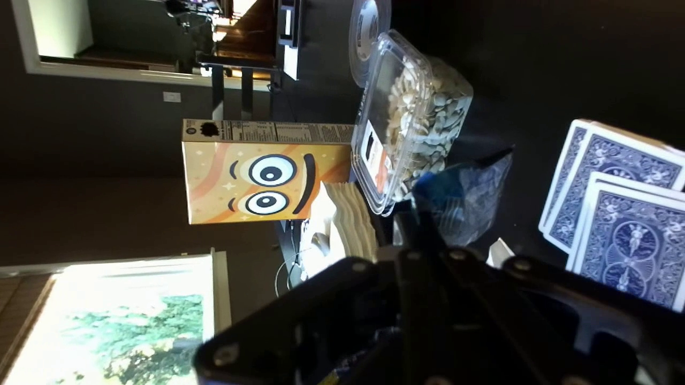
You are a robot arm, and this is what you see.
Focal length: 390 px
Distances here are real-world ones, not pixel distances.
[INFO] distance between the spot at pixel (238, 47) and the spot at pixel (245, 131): 5.14 m.
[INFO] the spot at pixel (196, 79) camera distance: 2.95 m.
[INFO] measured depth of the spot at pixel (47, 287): 2.08 m.
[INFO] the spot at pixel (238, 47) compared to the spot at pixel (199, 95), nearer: The spot at pixel (199, 95).
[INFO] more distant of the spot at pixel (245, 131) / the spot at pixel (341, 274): The spot at pixel (245, 131).
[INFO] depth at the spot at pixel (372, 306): 0.12 m.
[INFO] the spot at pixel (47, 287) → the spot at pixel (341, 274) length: 2.56 m.
